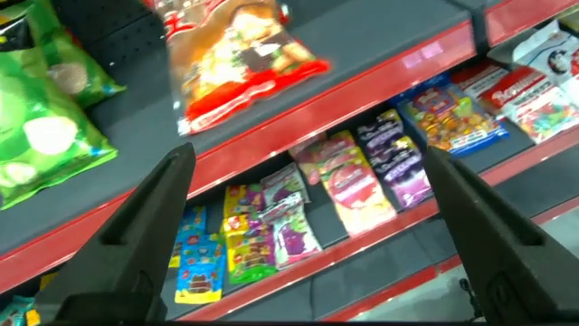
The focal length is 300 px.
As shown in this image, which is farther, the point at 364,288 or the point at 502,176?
the point at 364,288

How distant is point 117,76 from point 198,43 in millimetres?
252

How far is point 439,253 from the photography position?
0.944m

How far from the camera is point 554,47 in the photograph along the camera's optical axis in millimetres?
699

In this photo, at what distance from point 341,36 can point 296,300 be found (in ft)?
2.816

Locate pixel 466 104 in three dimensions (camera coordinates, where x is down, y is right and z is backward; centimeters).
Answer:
(-15.4, 42.3, -70.6)

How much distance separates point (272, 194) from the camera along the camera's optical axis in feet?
2.514

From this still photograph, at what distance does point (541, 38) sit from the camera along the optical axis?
718 millimetres

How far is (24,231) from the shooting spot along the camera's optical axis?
357mm

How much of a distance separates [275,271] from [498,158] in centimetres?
54.6

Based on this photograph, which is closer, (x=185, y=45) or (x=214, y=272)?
(x=185, y=45)

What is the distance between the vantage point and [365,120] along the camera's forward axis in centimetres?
79.0

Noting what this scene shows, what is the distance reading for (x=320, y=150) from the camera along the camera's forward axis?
2.568 ft

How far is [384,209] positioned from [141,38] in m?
0.572

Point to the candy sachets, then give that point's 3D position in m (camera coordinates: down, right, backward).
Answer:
[362,181], at (0.029, 0.168, -0.682)

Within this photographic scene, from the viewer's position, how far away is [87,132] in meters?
0.381

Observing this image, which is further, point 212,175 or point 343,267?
point 343,267

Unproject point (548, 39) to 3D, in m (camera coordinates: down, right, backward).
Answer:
(-0.313, 0.625, -0.715)
